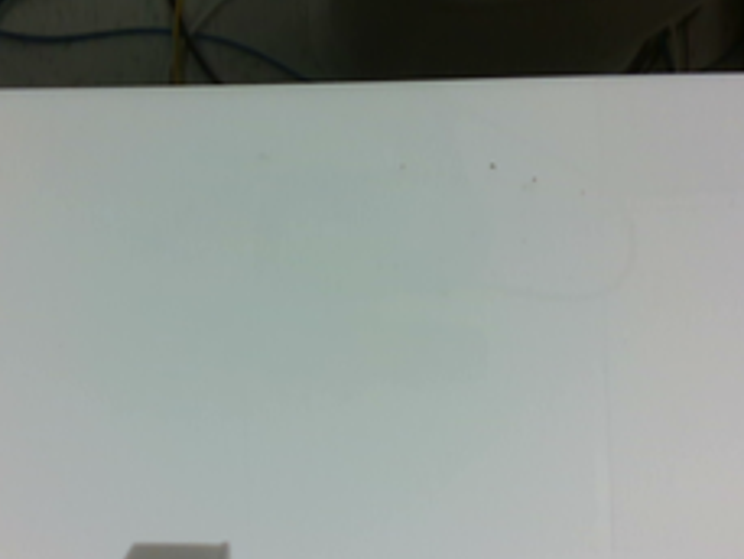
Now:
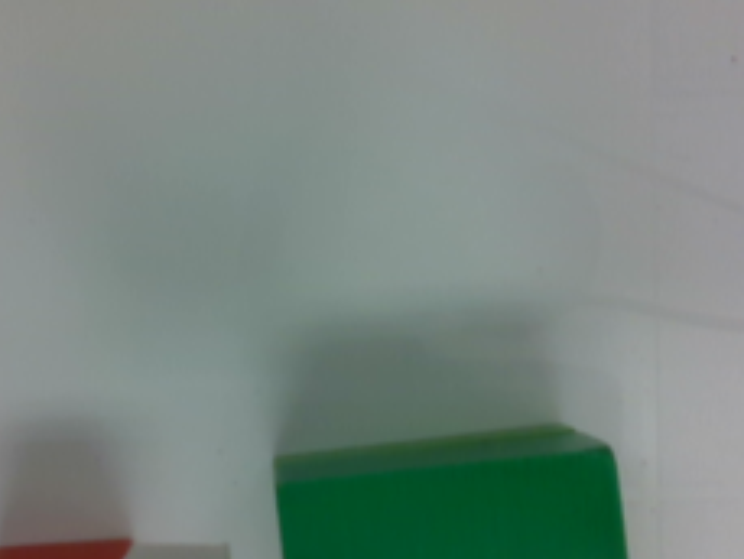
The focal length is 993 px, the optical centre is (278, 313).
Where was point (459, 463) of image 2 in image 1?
out of view
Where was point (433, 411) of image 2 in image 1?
out of view
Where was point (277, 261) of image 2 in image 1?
out of view
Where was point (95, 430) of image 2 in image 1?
out of view
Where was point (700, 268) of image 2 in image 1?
out of view
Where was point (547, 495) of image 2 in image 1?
out of view
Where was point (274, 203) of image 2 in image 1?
out of view
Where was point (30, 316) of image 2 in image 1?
out of view
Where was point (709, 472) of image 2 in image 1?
out of view
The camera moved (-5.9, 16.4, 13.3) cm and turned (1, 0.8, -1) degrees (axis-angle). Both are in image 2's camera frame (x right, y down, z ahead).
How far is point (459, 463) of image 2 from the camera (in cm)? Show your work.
In image 1: out of view, so can't triangulate
Depth ≈ 17.5 cm
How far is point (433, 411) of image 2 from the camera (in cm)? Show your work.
In image 1: out of view, so can't triangulate
Depth ≈ 20.2 cm
